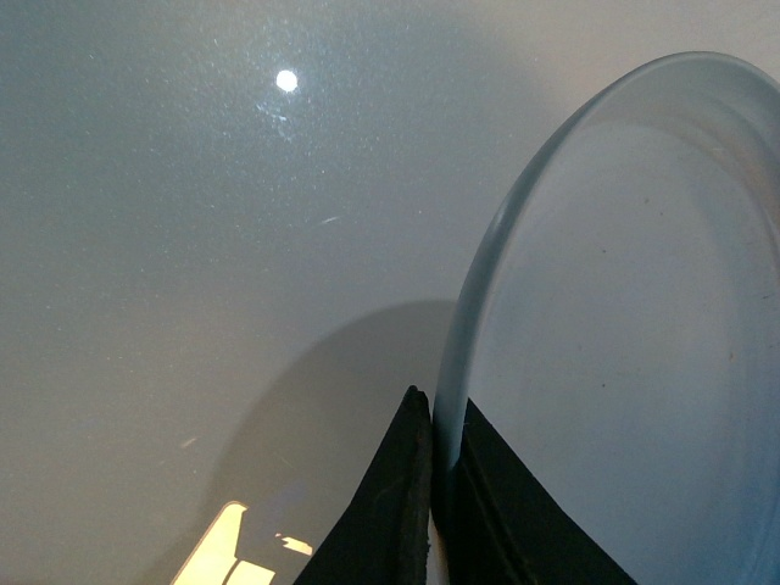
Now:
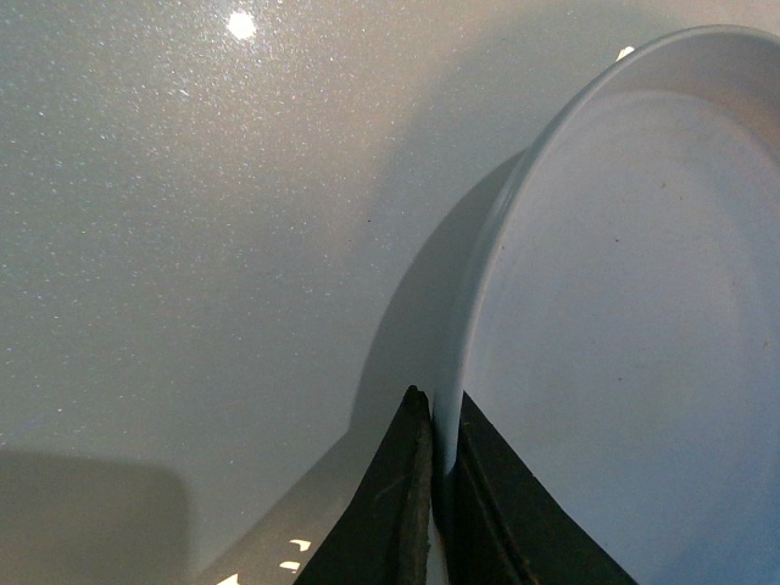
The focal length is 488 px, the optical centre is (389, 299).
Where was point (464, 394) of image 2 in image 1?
on the gripper
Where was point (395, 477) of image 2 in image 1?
on the gripper
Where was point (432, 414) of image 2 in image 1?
on the gripper
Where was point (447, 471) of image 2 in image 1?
on the gripper
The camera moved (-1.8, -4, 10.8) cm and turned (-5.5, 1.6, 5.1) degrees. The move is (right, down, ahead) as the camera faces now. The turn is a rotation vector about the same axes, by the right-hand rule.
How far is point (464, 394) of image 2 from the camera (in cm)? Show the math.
Match in image 1: it moves with the camera, so can't triangulate
Estimated depth ≈ 9.1 cm
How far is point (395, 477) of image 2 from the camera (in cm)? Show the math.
Match in image 1: it moves with the camera, so can't triangulate
Estimated depth ≈ 7.3 cm
